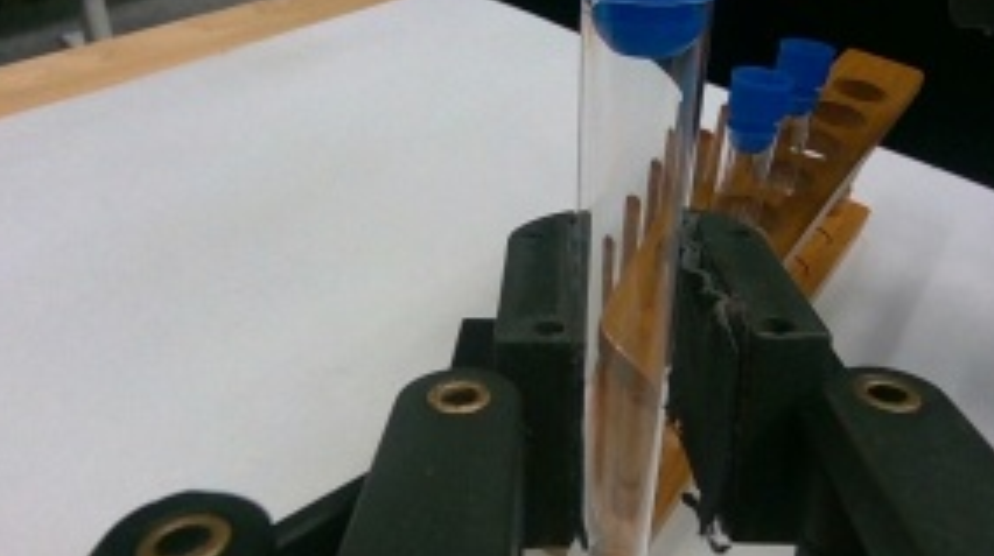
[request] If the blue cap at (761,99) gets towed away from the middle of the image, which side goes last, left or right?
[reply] left
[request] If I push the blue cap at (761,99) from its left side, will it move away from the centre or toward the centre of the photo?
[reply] away from the centre
